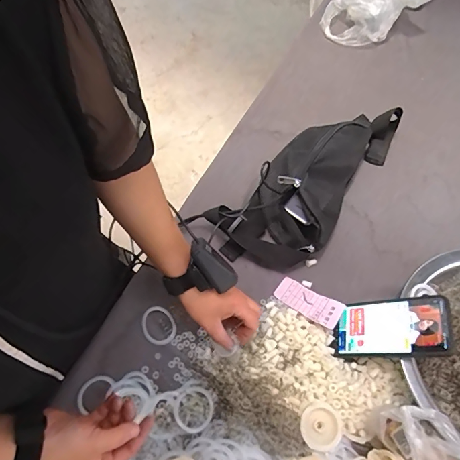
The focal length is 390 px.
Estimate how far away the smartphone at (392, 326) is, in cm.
52.8
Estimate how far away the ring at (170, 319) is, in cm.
55.9
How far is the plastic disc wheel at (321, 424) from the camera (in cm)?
48.9
